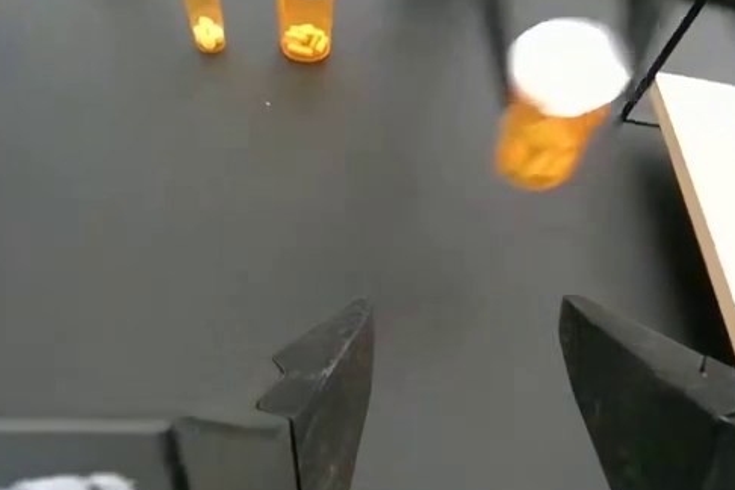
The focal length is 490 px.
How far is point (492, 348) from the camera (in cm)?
27.6
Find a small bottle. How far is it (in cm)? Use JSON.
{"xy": [207, 32], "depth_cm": 35.3}
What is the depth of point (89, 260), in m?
0.263
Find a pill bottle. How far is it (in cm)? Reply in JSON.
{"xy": [312, 38], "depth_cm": 36.2}
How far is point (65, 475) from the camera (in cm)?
3.5
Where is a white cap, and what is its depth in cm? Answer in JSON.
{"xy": [566, 64], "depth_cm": 19.3}
